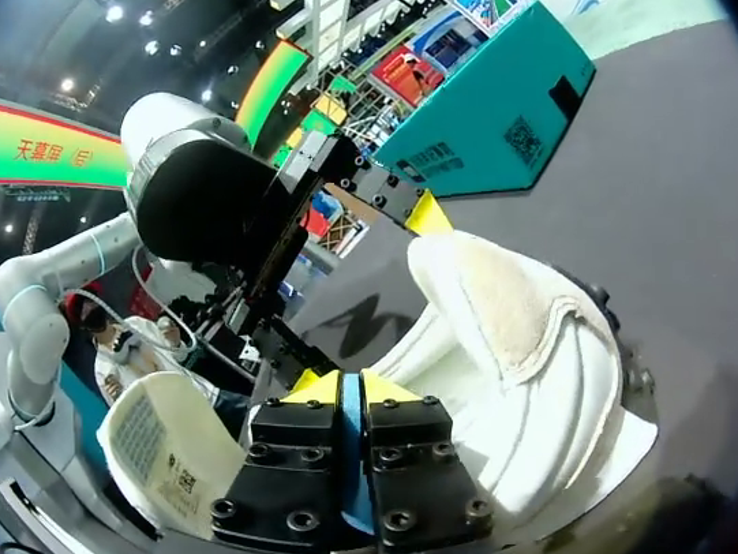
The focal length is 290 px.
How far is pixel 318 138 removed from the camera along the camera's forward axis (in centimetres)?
14.2

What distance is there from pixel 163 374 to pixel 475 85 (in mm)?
333

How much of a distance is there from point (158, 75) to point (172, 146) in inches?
259.00

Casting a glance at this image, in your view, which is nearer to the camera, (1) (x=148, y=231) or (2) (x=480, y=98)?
(1) (x=148, y=231)

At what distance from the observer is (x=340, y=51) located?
6264mm

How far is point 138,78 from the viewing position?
3.147 m

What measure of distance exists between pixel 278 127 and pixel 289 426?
7977 millimetres

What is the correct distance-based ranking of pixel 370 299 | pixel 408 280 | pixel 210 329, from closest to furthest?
pixel 408 280
pixel 370 299
pixel 210 329

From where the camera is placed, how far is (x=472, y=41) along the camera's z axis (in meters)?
5.303

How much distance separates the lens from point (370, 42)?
6258 mm

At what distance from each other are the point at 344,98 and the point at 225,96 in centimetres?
303.9

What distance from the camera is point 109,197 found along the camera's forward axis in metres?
4.316

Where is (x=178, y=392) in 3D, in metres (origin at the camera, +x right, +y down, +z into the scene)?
(-0.082, 0.051, 0.098)

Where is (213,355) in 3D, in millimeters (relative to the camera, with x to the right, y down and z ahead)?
(-1072, 557, 1754)

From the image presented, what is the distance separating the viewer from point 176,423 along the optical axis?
90 millimetres

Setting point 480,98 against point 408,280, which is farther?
point 408,280

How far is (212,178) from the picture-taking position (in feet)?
0.395

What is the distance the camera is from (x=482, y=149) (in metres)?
0.274

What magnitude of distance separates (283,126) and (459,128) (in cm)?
772.7

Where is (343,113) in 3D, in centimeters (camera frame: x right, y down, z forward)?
(-60.9, -411.2, 646.2)

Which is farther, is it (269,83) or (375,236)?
(269,83)

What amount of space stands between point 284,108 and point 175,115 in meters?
7.834

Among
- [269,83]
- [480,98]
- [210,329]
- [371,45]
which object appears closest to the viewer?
[480,98]
